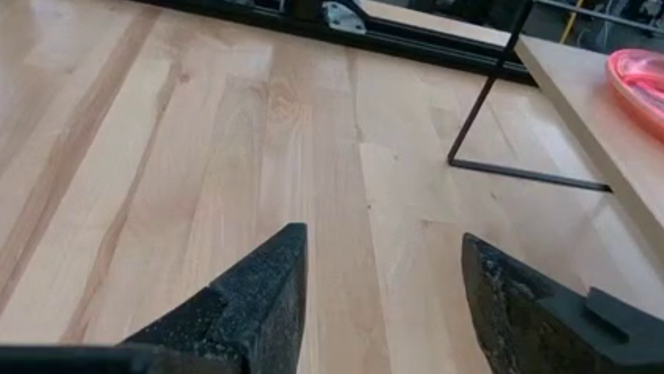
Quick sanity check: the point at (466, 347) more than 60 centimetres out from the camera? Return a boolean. false
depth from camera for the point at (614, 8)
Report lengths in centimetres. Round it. Depth: 320 centimetres.
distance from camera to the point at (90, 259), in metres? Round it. I'd say 0.33 metres.
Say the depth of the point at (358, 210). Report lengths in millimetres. The point at (358, 210) sits about 422 millimetres away.
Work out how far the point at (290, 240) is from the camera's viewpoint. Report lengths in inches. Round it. Approximately 4 inches.
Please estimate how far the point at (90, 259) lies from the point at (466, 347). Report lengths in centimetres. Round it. I get 25 centimetres.
